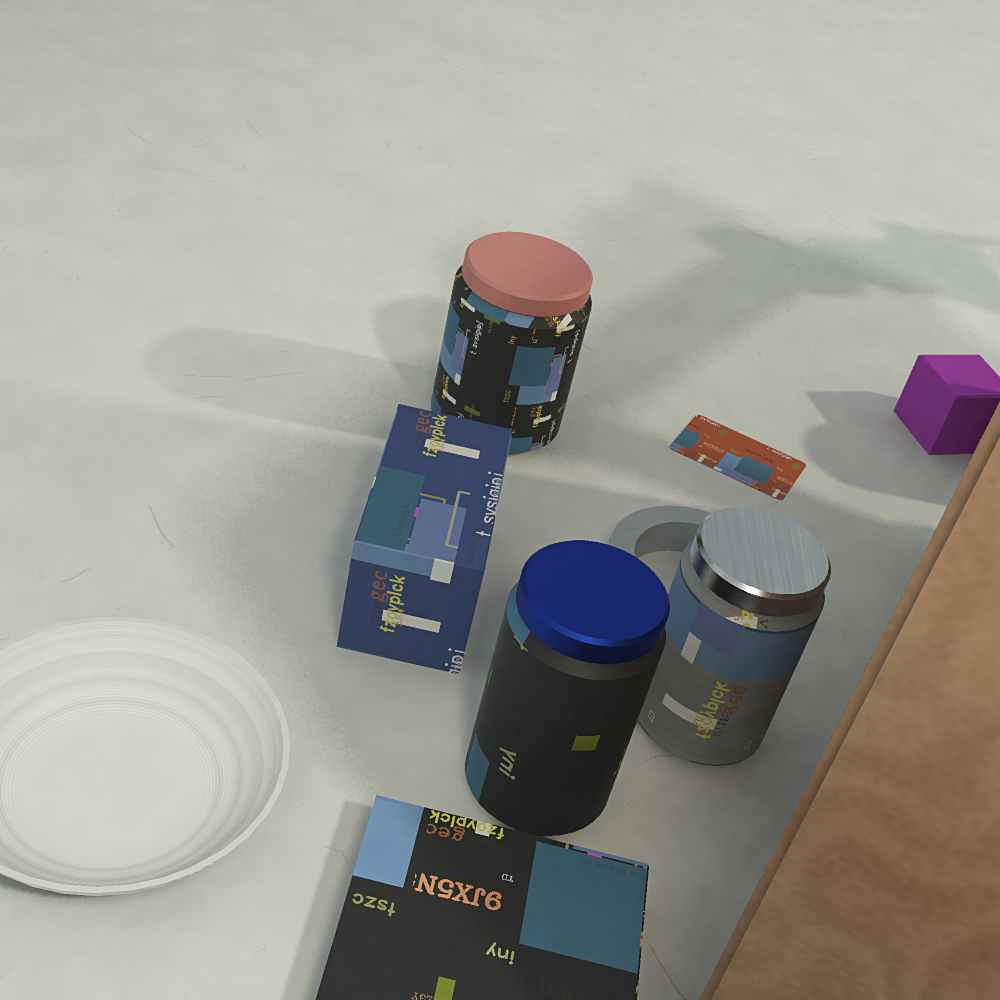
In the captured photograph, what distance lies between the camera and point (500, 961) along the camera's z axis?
1.944ft

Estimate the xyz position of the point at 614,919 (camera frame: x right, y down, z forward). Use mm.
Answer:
(51, 186, 620)

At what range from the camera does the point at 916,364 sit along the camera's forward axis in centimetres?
102.9

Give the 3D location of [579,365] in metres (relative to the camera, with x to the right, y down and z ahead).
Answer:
(0.058, -0.099, 1.026)

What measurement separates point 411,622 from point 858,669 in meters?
0.275

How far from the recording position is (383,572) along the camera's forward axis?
0.722 m

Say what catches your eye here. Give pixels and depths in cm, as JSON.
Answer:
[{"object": "cube", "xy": [949, 402], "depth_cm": 99.4}, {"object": "card", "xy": [738, 457], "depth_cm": 97.2}]

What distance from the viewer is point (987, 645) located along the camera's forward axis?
354 mm

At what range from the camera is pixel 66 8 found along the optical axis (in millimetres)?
1348

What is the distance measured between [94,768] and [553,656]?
22.9 centimetres

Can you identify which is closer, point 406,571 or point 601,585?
point 601,585

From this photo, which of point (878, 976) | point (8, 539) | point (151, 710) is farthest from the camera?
point (8, 539)

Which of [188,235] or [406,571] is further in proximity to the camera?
[188,235]

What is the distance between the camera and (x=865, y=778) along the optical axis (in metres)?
0.394

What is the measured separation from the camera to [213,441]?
87.7 cm

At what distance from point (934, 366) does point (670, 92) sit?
0.583 meters

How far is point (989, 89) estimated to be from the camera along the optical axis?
5.489 ft

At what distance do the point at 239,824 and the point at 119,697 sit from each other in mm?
105
